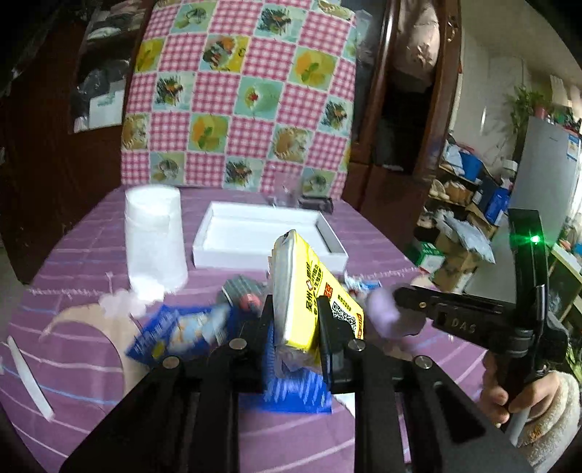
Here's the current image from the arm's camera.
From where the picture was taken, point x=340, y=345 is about 8.1 cm away.
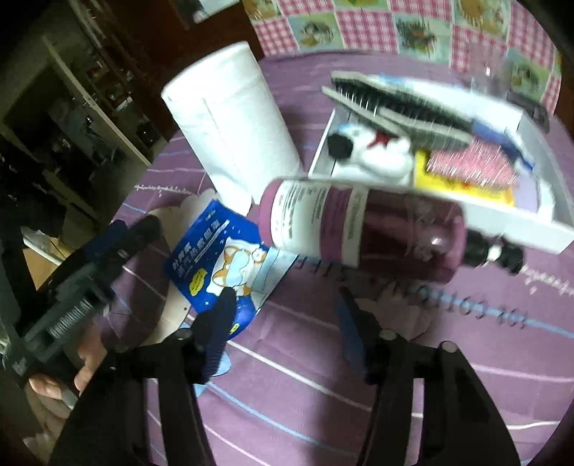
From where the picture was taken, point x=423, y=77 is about 25.7 cm away.
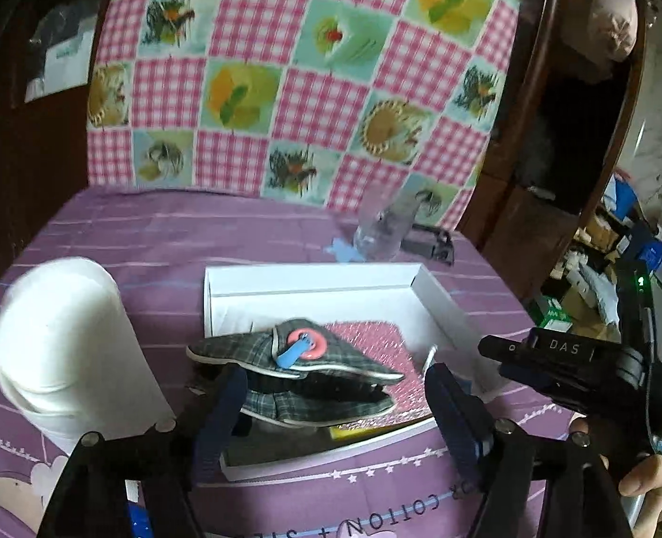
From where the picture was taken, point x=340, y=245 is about 44.4 cm away.
